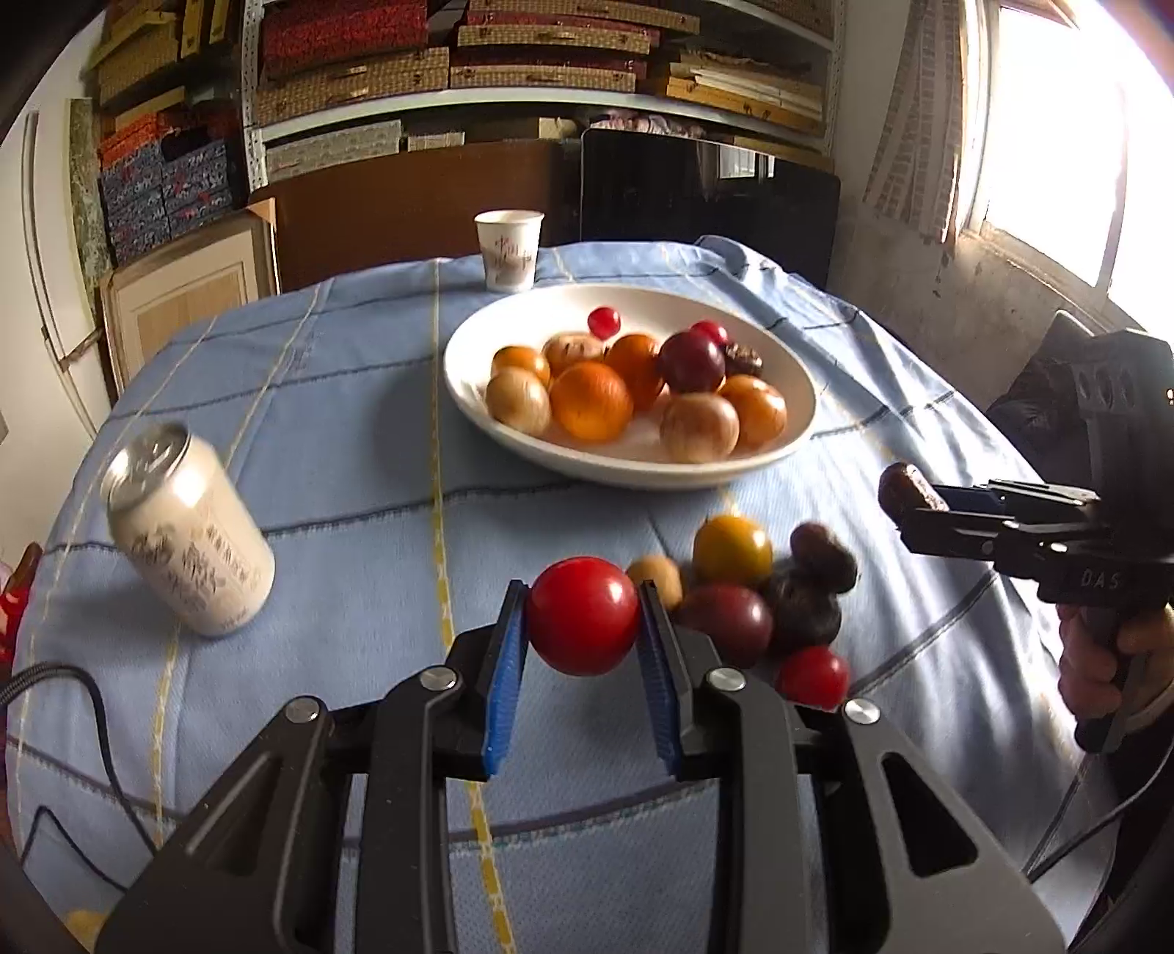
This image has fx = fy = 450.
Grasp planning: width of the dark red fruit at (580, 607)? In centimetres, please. Probably around 2.7 cm.
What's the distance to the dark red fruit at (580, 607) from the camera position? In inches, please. Maybe 4.1 in.
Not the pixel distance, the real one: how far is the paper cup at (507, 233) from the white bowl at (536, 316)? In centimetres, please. Best guess: 13.0 cm.
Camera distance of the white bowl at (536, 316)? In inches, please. Roughly 14.0 in from the viewpoint.
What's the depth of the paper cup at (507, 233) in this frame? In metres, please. 0.403 m.
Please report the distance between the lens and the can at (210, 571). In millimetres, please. That's 138 mm.
